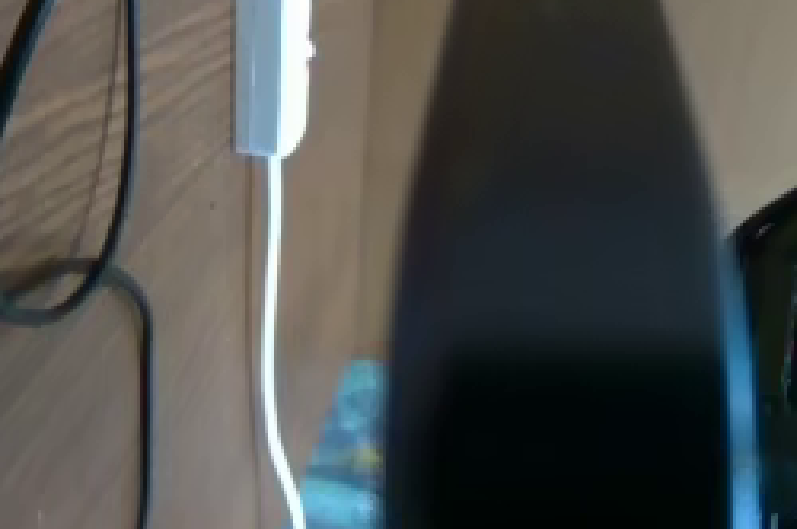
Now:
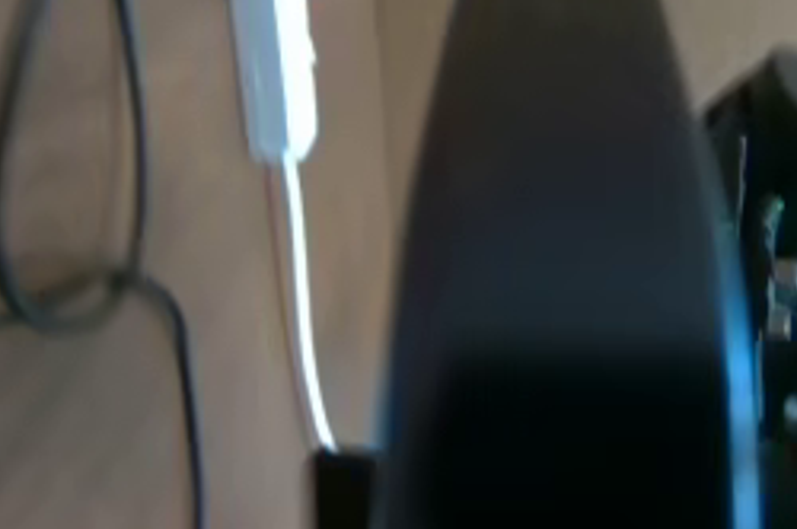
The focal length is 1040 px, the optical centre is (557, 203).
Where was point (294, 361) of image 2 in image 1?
[254, 365]
